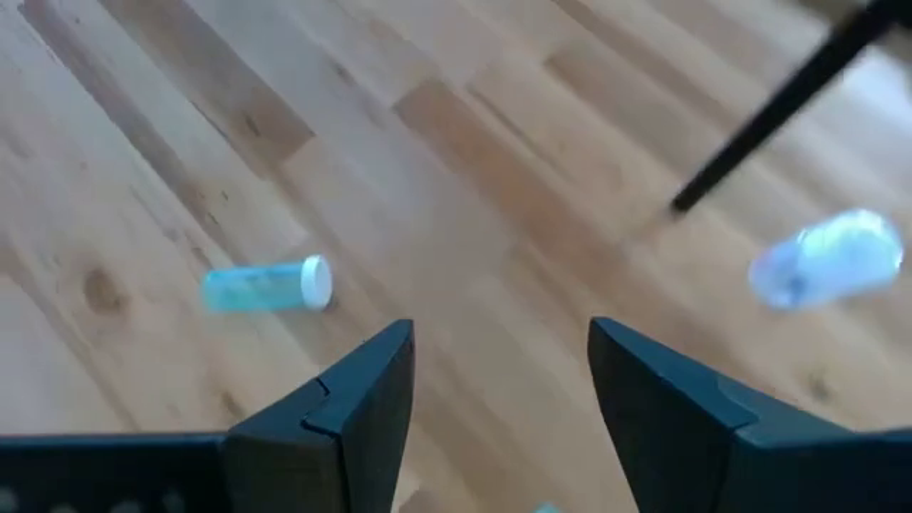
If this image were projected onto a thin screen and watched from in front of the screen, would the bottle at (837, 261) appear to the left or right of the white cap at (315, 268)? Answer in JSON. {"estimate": "right"}
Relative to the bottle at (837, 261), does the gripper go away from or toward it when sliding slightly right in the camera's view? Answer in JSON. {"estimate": "toward"}
